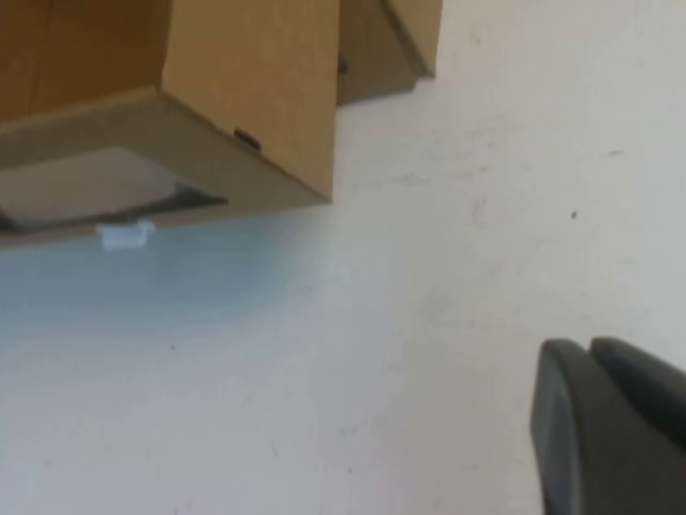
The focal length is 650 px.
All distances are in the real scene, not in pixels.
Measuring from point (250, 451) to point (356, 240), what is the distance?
156 mm

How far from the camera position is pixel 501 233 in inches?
15.75

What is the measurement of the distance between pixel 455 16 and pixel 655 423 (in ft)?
1.564

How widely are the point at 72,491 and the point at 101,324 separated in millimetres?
131

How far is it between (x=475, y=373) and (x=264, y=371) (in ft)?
0.473

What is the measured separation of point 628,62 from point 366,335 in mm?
240

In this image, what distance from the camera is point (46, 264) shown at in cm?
60.4

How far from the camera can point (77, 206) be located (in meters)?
0.379

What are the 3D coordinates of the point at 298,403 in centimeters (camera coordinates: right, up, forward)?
(-2.3, -8.8, 41.1)

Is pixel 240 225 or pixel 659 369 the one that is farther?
pixel 240 225

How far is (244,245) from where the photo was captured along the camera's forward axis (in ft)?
1.635

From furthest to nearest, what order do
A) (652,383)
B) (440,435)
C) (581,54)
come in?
(581,54) → (440,435) → (652,383)

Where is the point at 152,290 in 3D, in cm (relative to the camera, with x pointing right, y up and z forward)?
(-14.6, -2.0, 52.2)

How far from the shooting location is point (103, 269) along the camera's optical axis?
1.845 ft

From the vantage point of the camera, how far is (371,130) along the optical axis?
493mm

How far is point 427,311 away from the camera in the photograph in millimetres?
399

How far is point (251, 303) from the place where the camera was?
46.8cm

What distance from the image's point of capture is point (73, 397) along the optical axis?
50.7 centimetres

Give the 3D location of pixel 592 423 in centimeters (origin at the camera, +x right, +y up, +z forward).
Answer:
(3.3, -2.0, 8.4)

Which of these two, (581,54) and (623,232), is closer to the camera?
(623,232)

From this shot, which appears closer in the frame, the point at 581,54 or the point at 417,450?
the point at 417,450

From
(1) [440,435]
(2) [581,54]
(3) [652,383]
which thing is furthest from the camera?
(2) [581,54]

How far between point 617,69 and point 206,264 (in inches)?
12.63
